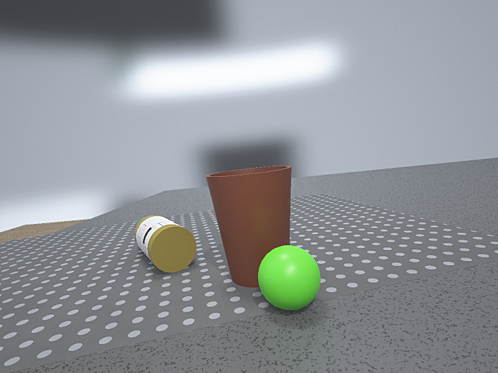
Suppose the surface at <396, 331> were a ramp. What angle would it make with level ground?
Approx. 0°.
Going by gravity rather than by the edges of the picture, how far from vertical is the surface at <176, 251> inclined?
Approx. 0°.
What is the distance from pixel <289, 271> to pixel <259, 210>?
Approx. 2.3 inches.
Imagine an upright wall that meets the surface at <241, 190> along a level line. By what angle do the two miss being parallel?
Approx. 7°.
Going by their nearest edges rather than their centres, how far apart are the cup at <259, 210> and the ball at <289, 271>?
Approx. 0.5 inches.
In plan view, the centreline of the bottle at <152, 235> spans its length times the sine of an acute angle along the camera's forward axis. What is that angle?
Approx. 60°.
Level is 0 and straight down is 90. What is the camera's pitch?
Approx. 7°.
